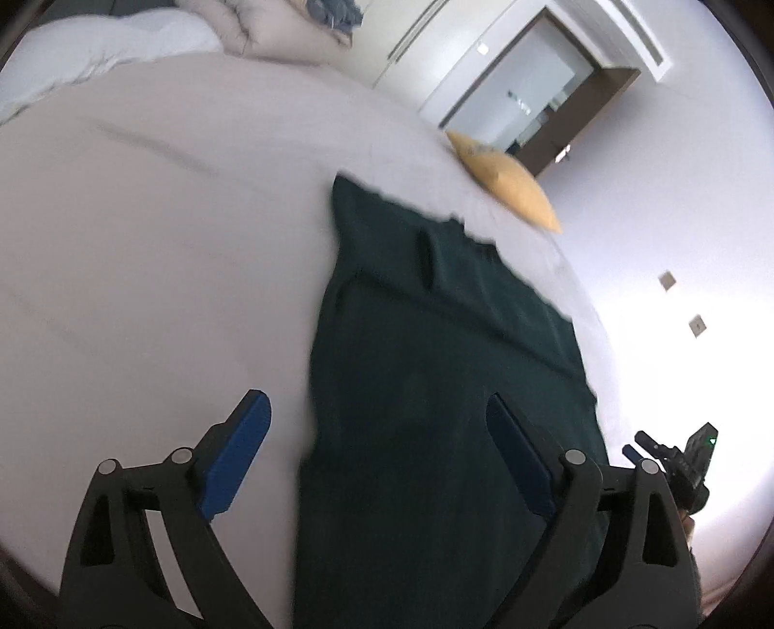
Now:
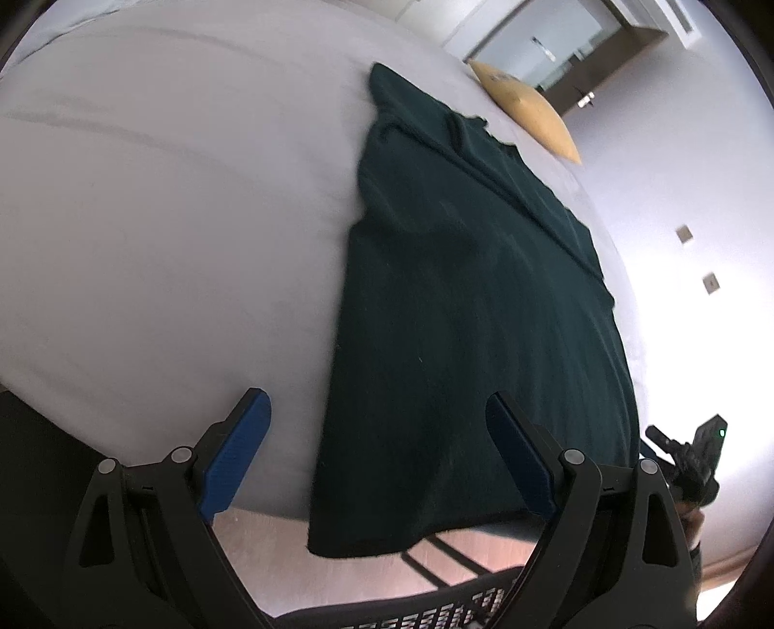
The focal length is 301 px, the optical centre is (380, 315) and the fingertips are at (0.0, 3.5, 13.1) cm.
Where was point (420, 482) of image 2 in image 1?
out of view
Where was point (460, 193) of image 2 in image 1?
[428, 357]
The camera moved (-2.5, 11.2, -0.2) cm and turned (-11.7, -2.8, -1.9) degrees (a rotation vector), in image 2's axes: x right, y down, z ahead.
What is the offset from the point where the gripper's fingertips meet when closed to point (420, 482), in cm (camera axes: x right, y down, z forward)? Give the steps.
In image 1: out of view, so can't triangulate
Depth by eye ≈ 14.5 cm
Right of the camera ≈ 2.1 cm
Down from the camera ≈ 9.1 cm
From the fingertips = (right, down, depth) − fingertips = (2.1, 9.1, 14.5) − (0.0, 3.5, 13.1) = (2.1, 5.6, 1.4) cm
If I closed now, would that point be between the fingertips? no
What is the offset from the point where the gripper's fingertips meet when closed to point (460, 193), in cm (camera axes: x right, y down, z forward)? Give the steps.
In image 1: (428, 357)
Lens distortion: too large to triangulate
Depth by eye ≈ 29.6 cm
Right of the camera ≈ 8.5 cm
Down from the camera ≈ -13.0 cm
From the fingertips = (right, down, depth) − fingertips = (8.5, -13.0, 29.6) − (0.0, 3.5, 13.1) = (8.5, -16.5, 16.5) cm
If I closed now, would that point be between the fingertips? no
